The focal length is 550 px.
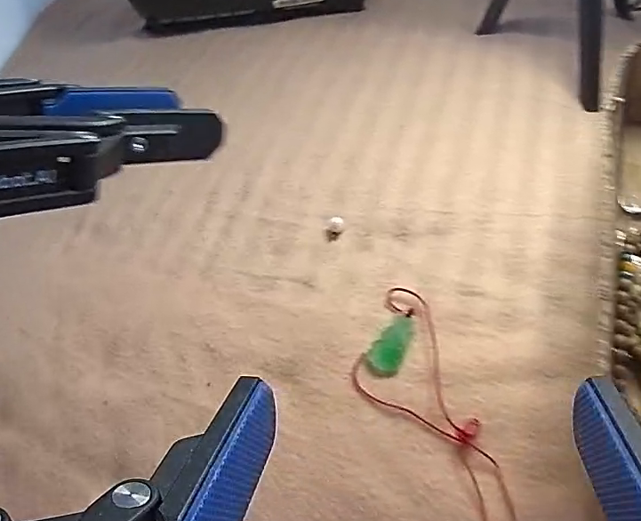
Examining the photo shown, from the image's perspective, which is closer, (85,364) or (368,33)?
(85,364)

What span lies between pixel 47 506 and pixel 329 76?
35.2cm

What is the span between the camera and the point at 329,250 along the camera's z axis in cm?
30.8

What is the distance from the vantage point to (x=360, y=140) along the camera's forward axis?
0.354 meters

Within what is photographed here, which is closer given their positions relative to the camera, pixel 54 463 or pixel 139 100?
pixel 139 100

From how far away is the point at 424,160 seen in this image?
12.97 inches

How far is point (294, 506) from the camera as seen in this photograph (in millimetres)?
230

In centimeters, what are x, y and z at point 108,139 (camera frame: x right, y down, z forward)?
(-6.4, -3.5, 15.2)

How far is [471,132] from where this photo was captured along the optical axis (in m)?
0.335

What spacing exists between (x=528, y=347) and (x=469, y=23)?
0.292 meters

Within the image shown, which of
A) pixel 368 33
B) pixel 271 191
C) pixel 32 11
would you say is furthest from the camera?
pixel 32 11

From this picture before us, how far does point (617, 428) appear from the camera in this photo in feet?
0.283

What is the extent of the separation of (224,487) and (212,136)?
0.143m

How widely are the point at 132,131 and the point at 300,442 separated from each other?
0.509ft

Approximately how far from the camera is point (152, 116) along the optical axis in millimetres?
182

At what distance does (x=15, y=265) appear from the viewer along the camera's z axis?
0.373 metres

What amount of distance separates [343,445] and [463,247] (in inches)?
4.82

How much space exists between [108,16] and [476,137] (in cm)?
49.1

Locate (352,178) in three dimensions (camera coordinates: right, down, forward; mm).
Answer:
(19, -51, 335)

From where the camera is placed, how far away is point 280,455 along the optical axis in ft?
0.805

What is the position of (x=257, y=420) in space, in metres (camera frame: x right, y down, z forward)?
(-0.014, 0.033, 0.110)

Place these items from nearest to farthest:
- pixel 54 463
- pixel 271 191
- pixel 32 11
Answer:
1. pixel 54 463
2. pixel 271 191
3. pixel 32 11
